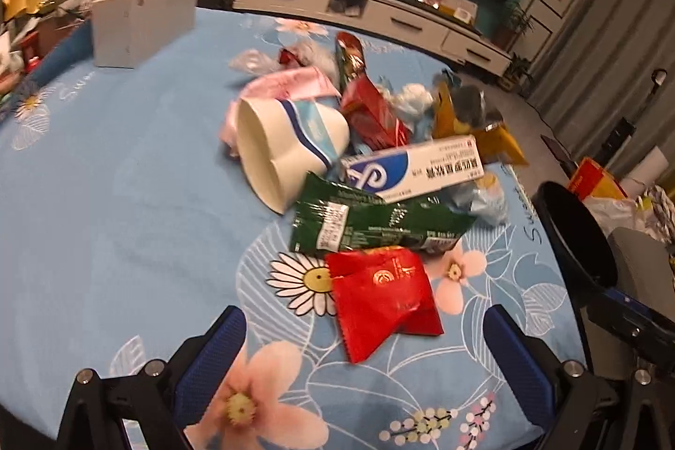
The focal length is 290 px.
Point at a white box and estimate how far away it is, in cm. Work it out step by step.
Location: (397, 174)
Edge pixels: (406, 146), (417, 195)
Apparent size = √((417 − 406)² + (195 − 146)²) = 50 px
Actual size ≈ 4.4 cm
Distance = focal length × actual size ÷ apparent size = 290 × 4.4 ÷ 50 = 25.5 cm
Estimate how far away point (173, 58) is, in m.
0.297
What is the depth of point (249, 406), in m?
0.137
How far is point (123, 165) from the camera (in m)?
0.188
